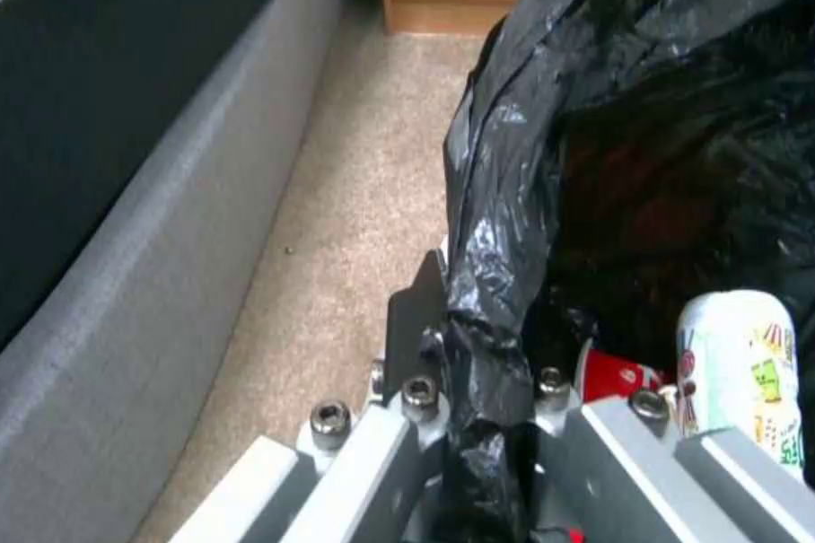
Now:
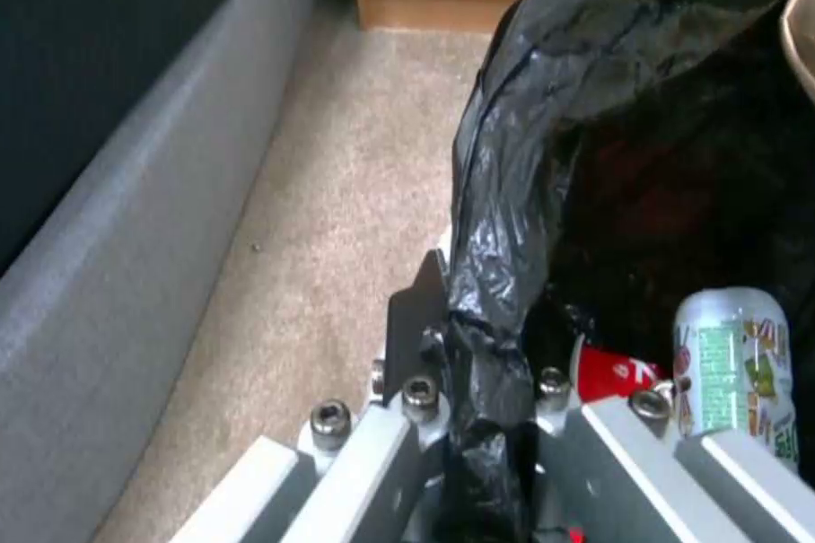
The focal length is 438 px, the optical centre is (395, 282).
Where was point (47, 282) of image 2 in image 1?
[102, 283]
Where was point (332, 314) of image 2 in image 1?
[364, 315]
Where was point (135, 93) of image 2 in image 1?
[180, 103]
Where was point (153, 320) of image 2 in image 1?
[195, 320]
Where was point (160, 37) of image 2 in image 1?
[202, 48]
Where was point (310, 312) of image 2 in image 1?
[342, 313]
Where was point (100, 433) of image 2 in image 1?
[147, 428]
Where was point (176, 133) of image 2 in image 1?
[217, 140]
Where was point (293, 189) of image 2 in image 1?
[323, 193]
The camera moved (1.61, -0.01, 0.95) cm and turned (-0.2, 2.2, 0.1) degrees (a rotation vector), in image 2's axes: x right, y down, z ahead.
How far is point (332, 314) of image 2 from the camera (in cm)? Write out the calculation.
Match in image 1: (364, 315)
Lens distortion: small
Without the rotation = (364, 315) rotated by (0.2, -2.2, -0.1) degrees = (347, 314)
Disparity in x = 347 - 332 = 15 px
Pixels from centre = 347 - 395 = -48 px
Depth = (focal length × move right - pixels from centre × move ahead) / disparity = (438 × 1.61 - (-48) × 0.95) / 15 = (705.18 - (-45.6)) / 15 = 750.78 / 15 = 50.1 cm
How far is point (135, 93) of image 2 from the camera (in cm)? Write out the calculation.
Match in image 1: (180, 103)
Lens distortion: small, but non-square pixels can throw off triangulation
Depth ≈ 40.0 cm
